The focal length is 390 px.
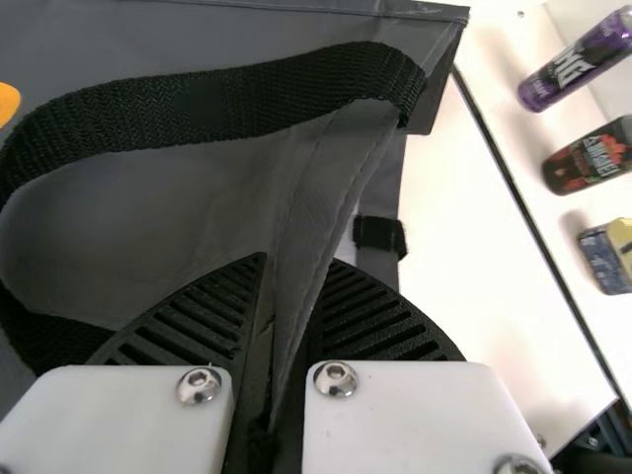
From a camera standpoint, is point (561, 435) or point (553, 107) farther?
point (553, 107)

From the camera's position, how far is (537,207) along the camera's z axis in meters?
0.526

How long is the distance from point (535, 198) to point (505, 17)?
13.05 inches

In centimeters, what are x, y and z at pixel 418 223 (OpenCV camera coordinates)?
(11.7, -0.8, 44.2)

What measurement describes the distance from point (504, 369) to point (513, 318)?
6.3cm

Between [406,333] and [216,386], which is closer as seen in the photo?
[216,386]

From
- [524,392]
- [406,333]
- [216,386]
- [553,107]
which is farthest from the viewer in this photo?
[553,107]

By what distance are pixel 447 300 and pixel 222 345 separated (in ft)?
1.250

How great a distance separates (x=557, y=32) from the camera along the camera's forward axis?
687 mm

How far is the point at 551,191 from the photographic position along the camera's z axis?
547mm

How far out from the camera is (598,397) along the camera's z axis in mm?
465

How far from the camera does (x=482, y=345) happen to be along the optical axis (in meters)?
0.423

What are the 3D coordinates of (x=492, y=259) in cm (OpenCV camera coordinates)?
(21.4, 3.5, 46.7)

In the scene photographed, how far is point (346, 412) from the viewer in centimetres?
6.4

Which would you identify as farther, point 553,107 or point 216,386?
point 553,107

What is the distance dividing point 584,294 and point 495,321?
169mm

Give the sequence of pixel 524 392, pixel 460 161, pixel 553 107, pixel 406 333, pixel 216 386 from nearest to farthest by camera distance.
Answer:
pixel 216 386
pixel 406 333
pixel 524 392
pixel 460 161
pixel 553 107

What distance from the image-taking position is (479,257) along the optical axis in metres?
0.460

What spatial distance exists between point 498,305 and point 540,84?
13.29 inches

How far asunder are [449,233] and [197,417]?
430 mm

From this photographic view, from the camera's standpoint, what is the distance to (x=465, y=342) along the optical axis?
416 mm

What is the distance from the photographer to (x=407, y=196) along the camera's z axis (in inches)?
17.68

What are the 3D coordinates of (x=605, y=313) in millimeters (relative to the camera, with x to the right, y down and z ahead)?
(392, 112, 516)
